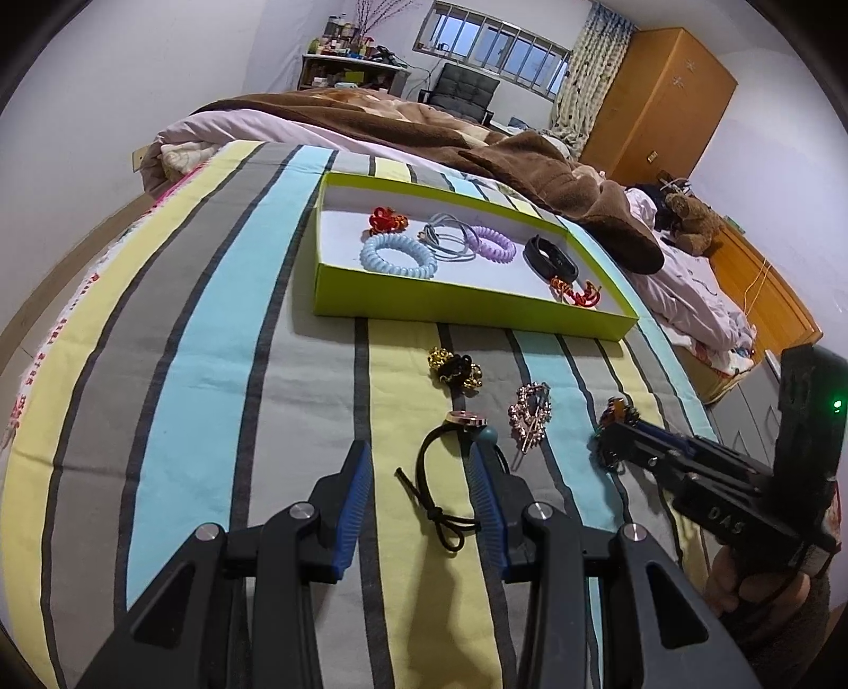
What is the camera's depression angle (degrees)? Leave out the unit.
44
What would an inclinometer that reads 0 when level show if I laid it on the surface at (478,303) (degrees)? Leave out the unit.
87
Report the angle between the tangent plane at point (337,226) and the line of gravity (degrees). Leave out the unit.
89
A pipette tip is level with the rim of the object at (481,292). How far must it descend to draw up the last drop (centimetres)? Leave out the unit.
3.0
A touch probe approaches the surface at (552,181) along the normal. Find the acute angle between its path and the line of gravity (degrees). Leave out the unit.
34
